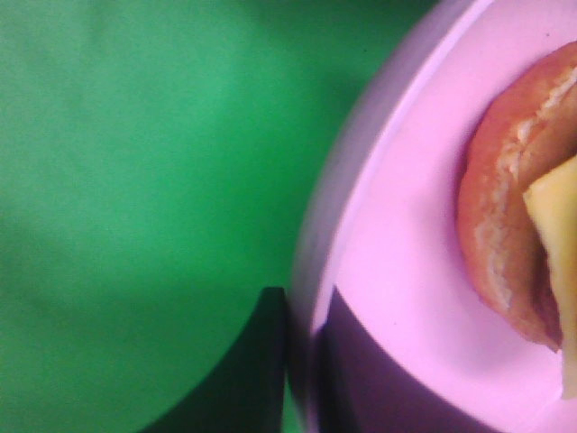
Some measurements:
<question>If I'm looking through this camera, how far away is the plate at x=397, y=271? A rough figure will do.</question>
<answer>approximately 5 inches</answer>
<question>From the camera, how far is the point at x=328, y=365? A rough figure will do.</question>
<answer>approximately 3 inches</answer>
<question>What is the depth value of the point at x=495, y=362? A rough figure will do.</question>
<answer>approximately 6 inches</answer>
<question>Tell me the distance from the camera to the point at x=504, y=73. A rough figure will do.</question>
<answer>approximately 5 inches</answer>
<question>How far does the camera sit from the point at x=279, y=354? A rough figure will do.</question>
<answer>approximately 3 inches</answer>
